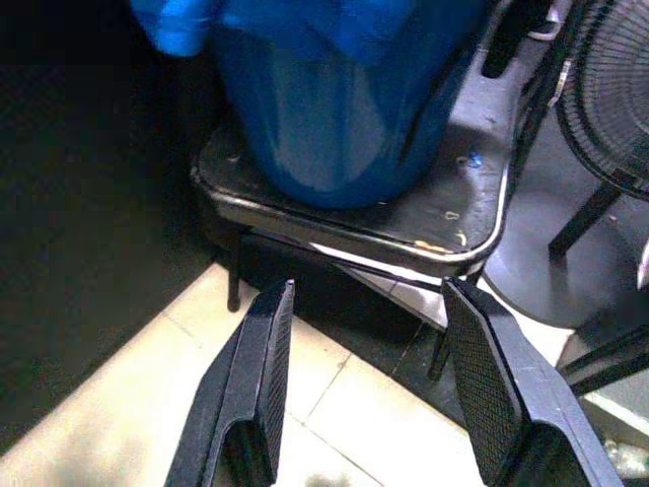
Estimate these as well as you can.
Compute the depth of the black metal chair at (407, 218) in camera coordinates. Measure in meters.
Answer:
I'd say 0.457 m.
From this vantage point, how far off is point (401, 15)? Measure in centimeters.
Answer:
Estimated at 24.4 cm.
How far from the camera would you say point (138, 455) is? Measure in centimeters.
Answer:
Close to 68.1 cm.
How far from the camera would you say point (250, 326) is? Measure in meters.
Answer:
Roughly 0.087 m.
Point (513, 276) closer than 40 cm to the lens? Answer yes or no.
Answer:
no
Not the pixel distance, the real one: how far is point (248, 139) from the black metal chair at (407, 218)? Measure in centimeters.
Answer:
Somewhere around 19.4 cm.
